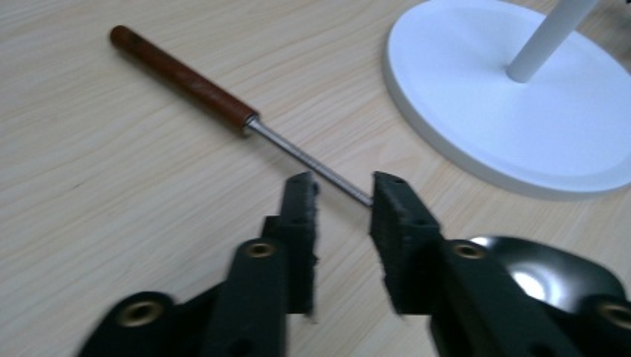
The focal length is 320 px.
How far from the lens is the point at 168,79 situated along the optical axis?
199 millimetres

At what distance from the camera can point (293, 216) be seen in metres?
0.081

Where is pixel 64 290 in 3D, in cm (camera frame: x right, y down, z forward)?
(-11.2, 5.0, 14.3)

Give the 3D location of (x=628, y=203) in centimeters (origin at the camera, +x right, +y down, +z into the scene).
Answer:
(20.4, 1.6, 20.9)

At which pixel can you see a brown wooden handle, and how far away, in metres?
[185,79], 0.195 metres

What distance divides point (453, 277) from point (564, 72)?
0.965 feet

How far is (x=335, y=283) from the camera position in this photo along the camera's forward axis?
16.0cm

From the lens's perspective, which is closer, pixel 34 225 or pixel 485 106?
pixel 34 225

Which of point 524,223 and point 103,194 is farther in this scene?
point 524,223

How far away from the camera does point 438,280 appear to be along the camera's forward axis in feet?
0.245

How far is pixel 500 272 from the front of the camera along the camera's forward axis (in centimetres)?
6.4

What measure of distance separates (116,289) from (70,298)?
0.019 metres

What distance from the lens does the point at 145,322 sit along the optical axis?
0.057 metres

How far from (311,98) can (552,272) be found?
17.2cm

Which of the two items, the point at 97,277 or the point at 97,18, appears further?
the point at 97,18

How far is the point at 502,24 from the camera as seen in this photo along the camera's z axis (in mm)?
295

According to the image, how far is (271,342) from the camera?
49 millimetres

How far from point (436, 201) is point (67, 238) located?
19.5 centimetres
